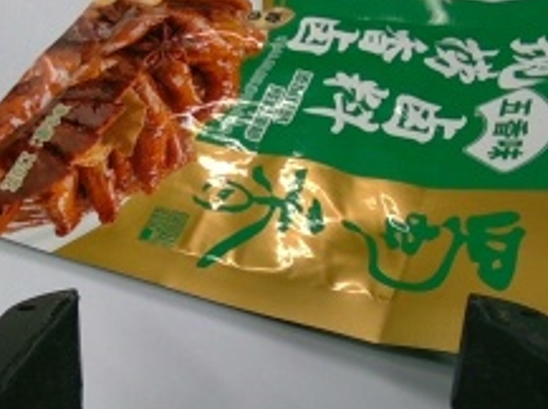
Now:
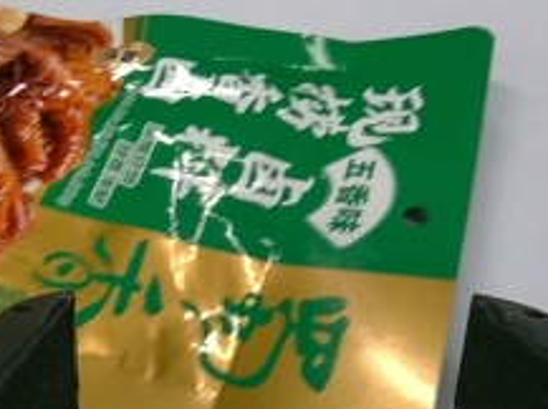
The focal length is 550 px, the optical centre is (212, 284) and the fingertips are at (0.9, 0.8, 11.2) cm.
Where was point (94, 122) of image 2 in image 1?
[244, 71]
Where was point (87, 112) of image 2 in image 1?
[235, 63]
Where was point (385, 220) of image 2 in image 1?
out of view
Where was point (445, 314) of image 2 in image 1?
out of view
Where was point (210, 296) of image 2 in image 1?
[372, 216]
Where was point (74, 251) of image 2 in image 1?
[233, 178]
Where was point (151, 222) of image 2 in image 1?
[307, 153]
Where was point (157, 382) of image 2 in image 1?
[328, 288]
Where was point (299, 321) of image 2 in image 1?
[469, 234]
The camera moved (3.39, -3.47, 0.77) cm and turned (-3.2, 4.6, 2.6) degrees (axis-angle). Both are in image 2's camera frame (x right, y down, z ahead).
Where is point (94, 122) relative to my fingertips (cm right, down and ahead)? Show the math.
Match in image 1: (244, 71)
Lens distortion: small
Without the rotation = (244, 71) rotated by (3.2, -4.6, -2.6) degrees = (189, 35)
Disparity in x = 189 - 94 = 95 px
Pixels from centre = 189 - 212 = -23 px
Depth = (focal length * move right - pixels from centre * move ahead) / disparity = (550 * 3.39 - (-23) * 0.77) / 95 = (1864.5 - (-17.71)) / 95 = 1882.21 / 95 = 19.8 cm
Right of the camera = (x - centre x) * depth / focal length = (94 - 212) * 19.8 / 550 = -4.2 cm
Down from the camera = (y - centre y) * depth / focal length = (122 - 284) * 19.8 / 550 = -5.8 cm
From the fingertips = (right, down, depth) - fingertips = (-4.2, -5.8, 19.8) - (0.9, 0.8, 11.2) = (-5.1, -6.6, 8.6) cm
Between the fingers? no
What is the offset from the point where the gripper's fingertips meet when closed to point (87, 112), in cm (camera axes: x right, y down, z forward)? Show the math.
Match in image 1: (235, 63)
Lens distortion: small
Without the rotation = (235, 63) rotated by (3.2, -4.6, -2.6) degrees = (180, 26)
Disparity in x = 180 - 87 = 93 px
Pixels from centre = 180 - 212 = -32 px
Depth = (focal length * move right - pixels from centre * move ahead) / disparity = (550 * 3.39 - (-32) * 0.77) / 93 = (1864.5 - (-24.64)) / 93 = 1889.14 / 93 = 20.3 cm
Right of the camera = (x - centre x) * depth / focal length = (87 - 212) * 20.3 / 550 = -4.6 cm
Down from the camera = (y - centre y) * depth / focal length = (112 - 284) * 20.3 / 550 = -6.3 cm
From the fingertips = (right, down, depth) - fingertips = (-4.6, -6.3, 20.3) - (0.9, 0.8, 11.2) = (-5.5, -7.1, 9.1) cm
Between the fingers? no
